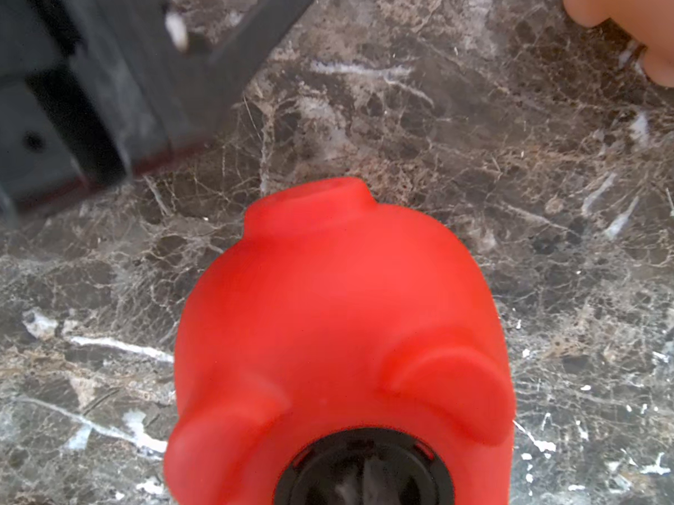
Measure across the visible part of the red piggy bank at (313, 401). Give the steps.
True span: about 7.3 cm
Edge pixels: (178, 415), (512, 383)
Apparent span = sqrt((512 - 178)^2 + (415 - 383)^2) = 336 px
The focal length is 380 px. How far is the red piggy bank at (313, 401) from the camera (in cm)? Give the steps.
Distance from the camera = focal length * true span / apparent span = 380 * 7.3 / 336 = 8.3 cm
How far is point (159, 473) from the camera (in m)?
0.187
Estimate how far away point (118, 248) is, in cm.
18.2
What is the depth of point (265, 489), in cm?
8.7
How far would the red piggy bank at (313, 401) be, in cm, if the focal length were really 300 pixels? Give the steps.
Distance from the camera = focal length * true span / apparent span = 300 * 7.3 / 336 = 6.5 cm
